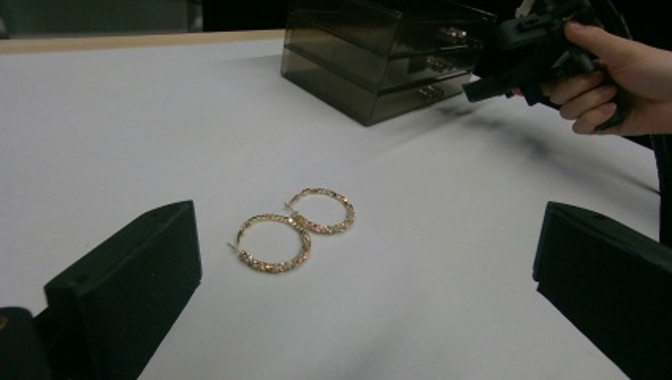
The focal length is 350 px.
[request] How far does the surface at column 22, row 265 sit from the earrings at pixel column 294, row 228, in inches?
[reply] about 5.3 in
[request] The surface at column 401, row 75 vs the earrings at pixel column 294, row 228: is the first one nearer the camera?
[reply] nope
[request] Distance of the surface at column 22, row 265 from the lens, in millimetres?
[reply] about 160 mm
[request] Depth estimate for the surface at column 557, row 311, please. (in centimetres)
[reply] about 21.2 cm
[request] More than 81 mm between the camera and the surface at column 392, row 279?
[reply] yep
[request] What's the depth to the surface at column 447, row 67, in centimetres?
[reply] about 39.9 cm
